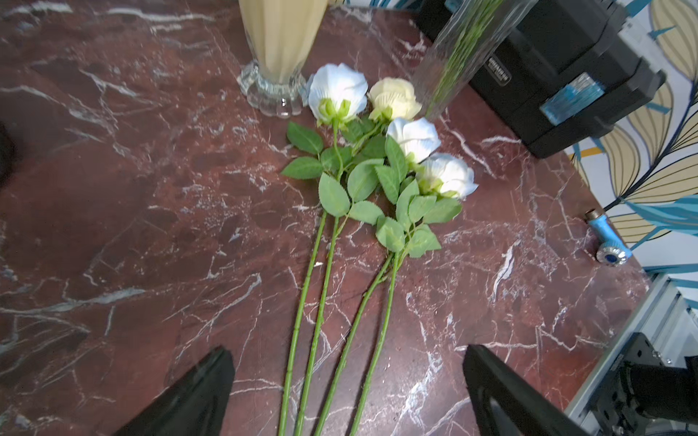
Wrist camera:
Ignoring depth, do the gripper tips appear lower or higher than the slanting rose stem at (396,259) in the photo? In the photo, the gripper tips appear lower than the slanting rose stem at (396,259).
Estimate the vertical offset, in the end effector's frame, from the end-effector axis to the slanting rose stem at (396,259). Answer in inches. Shift 3.7 in down.
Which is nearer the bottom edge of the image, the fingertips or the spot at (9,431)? The spot at (9,431) is nearer the bottom of the image than the fingertips.
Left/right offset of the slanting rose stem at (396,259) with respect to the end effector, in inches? Roughly 2.4 in right.
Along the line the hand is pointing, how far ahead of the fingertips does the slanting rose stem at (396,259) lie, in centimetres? 18.9 cm along the approach axis.
